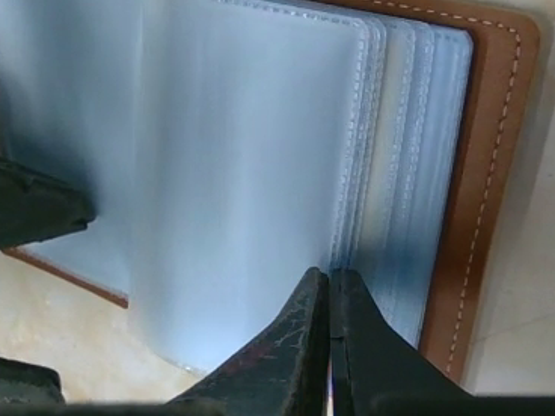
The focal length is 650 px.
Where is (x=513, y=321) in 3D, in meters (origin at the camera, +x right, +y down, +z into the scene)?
(0.054, 0.026, 0.143)

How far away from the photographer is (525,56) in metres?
0.123

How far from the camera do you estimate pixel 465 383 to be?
6.05 inches

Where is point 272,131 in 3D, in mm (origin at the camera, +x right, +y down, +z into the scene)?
(-1, -17, 149)

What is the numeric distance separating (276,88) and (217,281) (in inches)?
2.12

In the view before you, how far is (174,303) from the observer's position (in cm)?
18.4

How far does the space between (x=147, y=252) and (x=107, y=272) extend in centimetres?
2.3

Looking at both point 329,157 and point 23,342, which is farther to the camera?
point 23,342

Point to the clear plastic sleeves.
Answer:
(225, 110)

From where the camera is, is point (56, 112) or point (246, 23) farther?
point (56, 112)

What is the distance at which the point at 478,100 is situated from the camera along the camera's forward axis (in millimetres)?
129

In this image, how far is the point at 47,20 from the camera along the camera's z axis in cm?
18.1

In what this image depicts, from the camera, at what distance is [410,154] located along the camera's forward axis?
0.137 metres

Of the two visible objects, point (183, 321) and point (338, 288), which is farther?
point (183, 321)

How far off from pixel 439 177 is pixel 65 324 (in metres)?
0.146

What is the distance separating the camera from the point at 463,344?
0.489 ft

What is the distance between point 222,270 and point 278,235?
21 millimetres

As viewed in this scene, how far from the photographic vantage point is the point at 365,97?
0.136 meters
